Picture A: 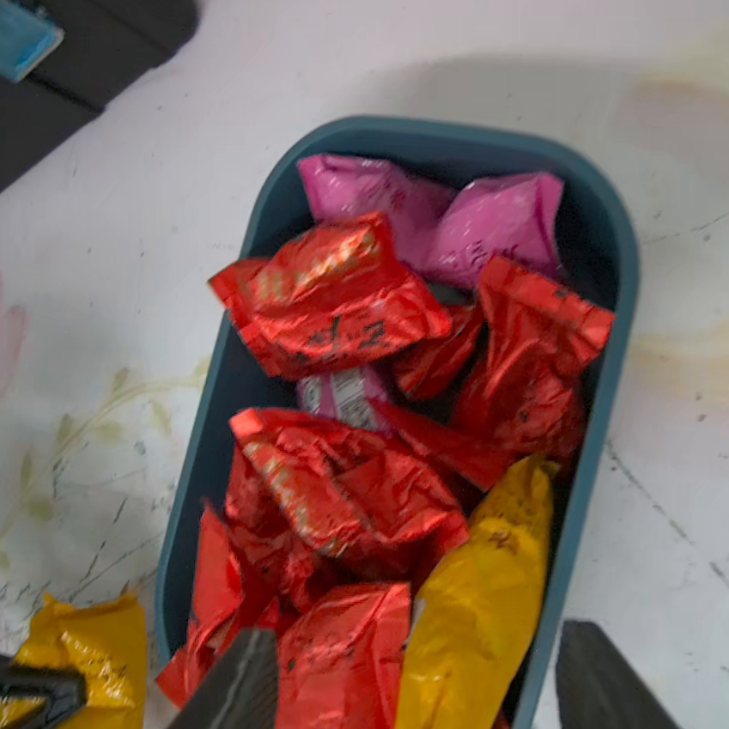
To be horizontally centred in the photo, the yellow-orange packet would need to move left.
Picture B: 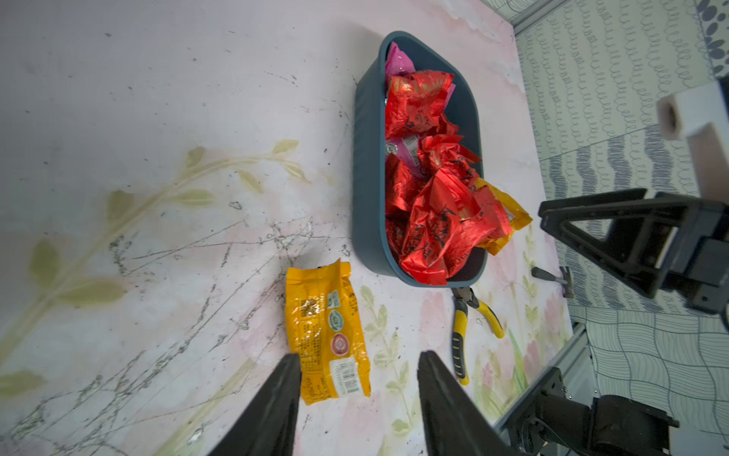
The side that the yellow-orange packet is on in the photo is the right.
